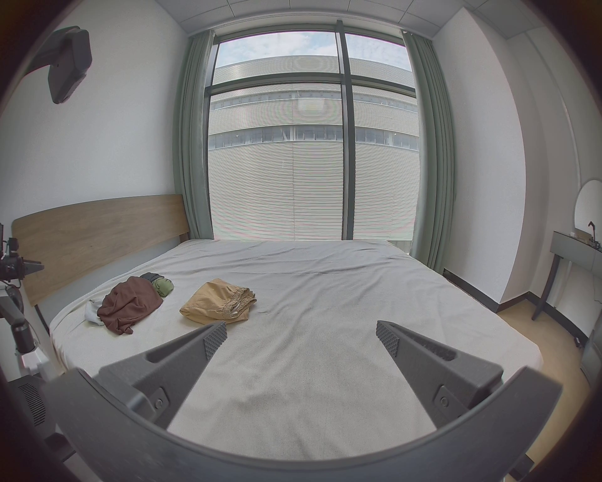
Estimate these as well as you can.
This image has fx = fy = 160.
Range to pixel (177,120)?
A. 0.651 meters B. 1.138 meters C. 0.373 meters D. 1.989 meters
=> B. 1.138 meters
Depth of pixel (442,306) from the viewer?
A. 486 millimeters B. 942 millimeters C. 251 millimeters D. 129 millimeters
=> A. 486 millimeters
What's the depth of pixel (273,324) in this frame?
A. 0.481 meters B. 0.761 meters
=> A. 0.481 meters
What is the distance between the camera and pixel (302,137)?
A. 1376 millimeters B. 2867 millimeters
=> A. 1376 millimeters
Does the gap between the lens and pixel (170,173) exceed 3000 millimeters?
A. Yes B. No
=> B. No
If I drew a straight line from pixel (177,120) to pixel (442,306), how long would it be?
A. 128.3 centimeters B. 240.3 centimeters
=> B. 240.3 centimeters
